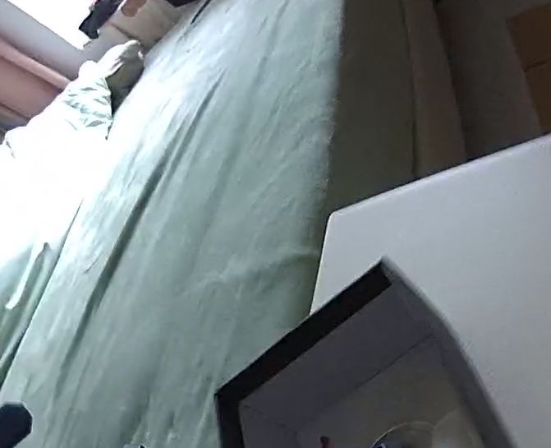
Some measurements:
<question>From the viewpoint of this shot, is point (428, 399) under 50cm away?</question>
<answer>yes</answer>
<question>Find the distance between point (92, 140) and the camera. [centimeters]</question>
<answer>136</answer>
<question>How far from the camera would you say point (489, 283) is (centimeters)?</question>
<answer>23</answer>
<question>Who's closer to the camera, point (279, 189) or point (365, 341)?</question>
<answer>point (365, 341)</answer>
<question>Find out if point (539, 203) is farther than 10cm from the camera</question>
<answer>yes</answer>
